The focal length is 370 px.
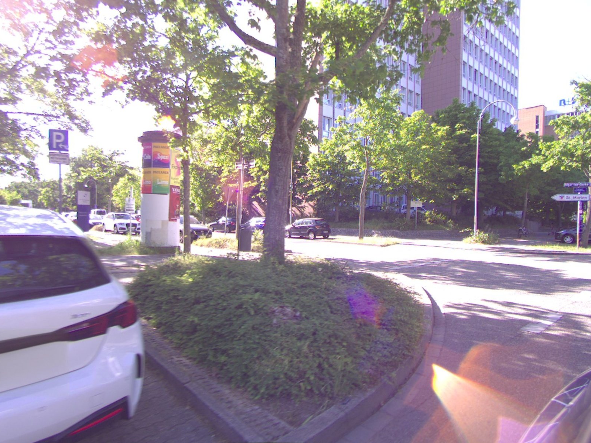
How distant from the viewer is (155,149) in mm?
12077

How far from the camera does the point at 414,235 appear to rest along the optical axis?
88.0 feet

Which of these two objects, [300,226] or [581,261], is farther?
[300,226]

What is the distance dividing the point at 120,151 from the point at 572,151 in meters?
32.2

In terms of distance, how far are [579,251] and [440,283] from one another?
13843 millimetres

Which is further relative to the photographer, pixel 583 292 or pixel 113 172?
pixel 113 172

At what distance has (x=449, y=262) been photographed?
12982 millimetres

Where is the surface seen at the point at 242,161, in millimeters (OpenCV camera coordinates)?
(-5630, -6116, 38075)

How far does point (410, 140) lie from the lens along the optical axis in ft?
85.8

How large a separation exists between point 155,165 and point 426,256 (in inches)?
421

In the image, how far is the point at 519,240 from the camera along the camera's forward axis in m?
23.4

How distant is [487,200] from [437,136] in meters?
7.58

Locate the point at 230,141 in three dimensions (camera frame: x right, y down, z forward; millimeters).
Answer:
(-2630, -3106, 14524)

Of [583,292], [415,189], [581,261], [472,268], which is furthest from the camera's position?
[415,189]

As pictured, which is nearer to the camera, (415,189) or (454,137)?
(415,189)

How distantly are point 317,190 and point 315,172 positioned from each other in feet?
4.80

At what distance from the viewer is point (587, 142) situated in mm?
19822

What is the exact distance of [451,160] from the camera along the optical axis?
3078 cm

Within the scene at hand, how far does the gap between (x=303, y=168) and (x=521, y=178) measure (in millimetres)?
17325

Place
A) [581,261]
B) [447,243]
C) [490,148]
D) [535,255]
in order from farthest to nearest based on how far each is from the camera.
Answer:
[490,148], [447,243], [535,255], [581,261]

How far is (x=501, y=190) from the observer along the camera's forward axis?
1345 inches

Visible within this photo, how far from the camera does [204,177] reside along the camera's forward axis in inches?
1419

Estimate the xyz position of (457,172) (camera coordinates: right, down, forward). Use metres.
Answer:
(11.32, -3.35, 26.73)
